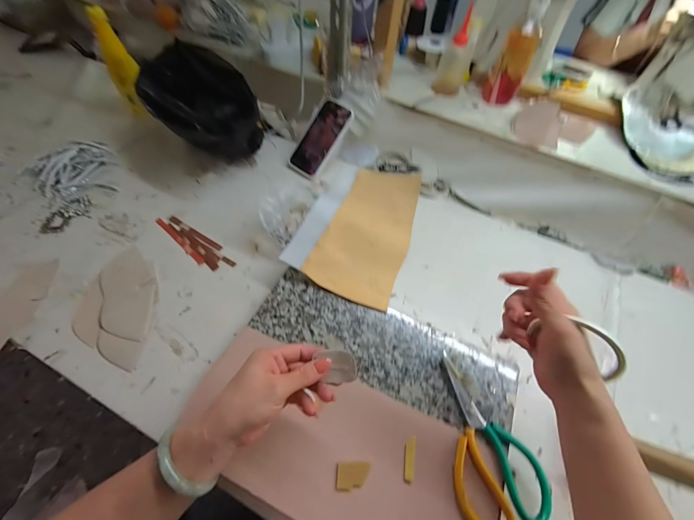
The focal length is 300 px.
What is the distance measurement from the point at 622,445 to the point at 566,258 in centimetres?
41.4

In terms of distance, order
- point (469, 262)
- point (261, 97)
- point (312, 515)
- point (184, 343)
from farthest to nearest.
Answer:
point (261, 97) > point (469, 262) > point (184, 343) > point (312, 515)

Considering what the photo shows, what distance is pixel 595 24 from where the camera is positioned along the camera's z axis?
881mm

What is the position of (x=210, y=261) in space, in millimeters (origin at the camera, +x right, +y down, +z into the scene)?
(-238, 3, 528)

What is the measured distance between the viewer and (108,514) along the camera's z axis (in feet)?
0.844

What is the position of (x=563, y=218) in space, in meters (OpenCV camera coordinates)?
(0.457, -0.088, 0.638)

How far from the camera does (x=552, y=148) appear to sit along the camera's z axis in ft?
2.036

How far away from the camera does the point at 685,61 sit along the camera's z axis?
0.631 metres

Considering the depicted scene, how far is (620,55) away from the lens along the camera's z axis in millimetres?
816

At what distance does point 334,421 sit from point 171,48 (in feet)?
2.519

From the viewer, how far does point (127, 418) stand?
39.0 centimetres

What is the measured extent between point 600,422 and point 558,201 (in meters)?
0.514

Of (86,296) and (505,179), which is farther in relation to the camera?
(505,179)

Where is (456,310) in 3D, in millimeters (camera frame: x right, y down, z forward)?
(184, 85, 507)

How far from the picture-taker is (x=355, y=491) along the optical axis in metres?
0.366

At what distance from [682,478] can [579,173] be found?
19.92 inches

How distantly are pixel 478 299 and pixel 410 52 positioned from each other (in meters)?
0.693

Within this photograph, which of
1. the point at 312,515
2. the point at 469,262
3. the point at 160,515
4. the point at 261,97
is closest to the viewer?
the point at 160,515

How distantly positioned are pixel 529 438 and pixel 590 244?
43.8 centimetres

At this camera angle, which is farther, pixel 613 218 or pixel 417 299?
pixel 613 218

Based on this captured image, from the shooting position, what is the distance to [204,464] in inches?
10.92

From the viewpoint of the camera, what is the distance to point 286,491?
35.1cm

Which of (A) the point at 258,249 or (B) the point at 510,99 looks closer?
(A) the point at 258,249
